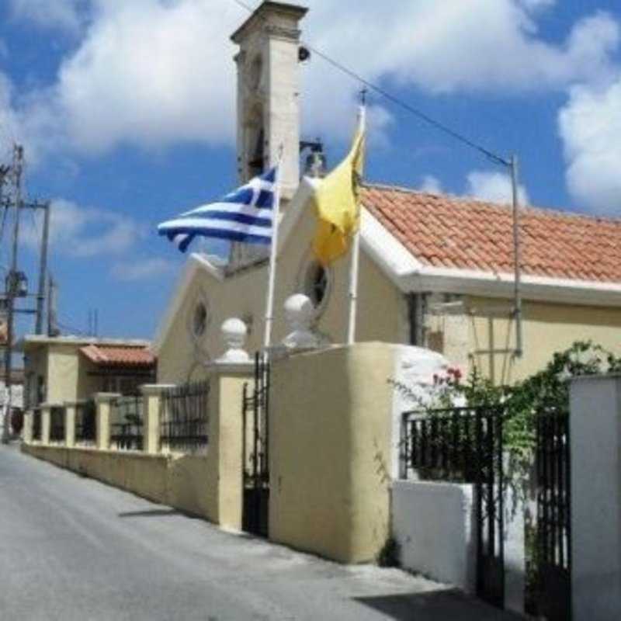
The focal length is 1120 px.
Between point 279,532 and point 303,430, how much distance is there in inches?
53.5

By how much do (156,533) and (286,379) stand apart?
8.84 feet

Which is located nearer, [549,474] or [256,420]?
[549,474]

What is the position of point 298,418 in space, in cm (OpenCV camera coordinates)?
(-13, 113, 1169)

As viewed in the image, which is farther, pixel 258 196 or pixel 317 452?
pixel 258 196

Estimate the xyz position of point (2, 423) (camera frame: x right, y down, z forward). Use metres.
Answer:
(-11.65, 4.28, 42.53)

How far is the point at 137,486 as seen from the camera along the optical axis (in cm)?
1847

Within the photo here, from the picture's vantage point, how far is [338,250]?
48.4 ft

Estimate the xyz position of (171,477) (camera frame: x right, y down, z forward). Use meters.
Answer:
(-2.01, 2.42, 16.28)

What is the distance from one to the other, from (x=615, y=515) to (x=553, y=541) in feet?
3.22

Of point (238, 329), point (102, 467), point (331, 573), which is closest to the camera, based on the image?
point (331, 573)

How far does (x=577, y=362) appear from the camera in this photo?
472 inches

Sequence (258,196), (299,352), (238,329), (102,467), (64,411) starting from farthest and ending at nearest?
(64,411) → (102,467) → (258,196) → (238,329) → (299,352)

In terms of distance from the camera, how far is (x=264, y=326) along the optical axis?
19609mm

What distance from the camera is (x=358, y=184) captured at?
15.0 m

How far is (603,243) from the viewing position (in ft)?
61.7

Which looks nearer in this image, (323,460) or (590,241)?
(323,460)

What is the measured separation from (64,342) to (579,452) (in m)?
28.9

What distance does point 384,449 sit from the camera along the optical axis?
10203 mm

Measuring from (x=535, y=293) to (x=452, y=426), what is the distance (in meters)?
7.07

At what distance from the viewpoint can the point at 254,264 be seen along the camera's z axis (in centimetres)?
2109

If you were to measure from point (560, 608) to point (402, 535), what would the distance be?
238 centimetres

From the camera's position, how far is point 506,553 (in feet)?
28.1
